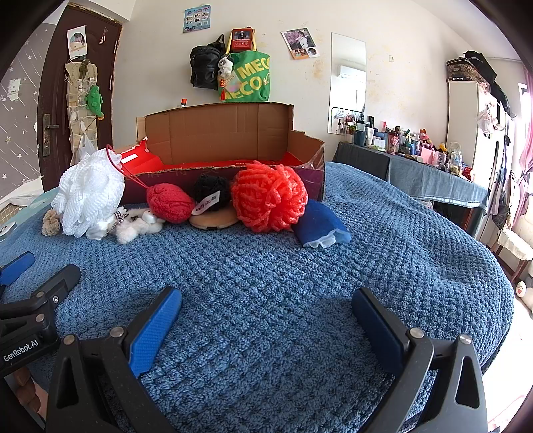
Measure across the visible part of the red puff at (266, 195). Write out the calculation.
Real span ≈ 6.4 cm
Edge pixels: (231, 198), (307, 192)
Apparent span = √((307 - 231)² + (198 - 192)²) = 76 px
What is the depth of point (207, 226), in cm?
17.2
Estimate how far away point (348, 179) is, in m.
0.356
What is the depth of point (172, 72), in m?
1.033
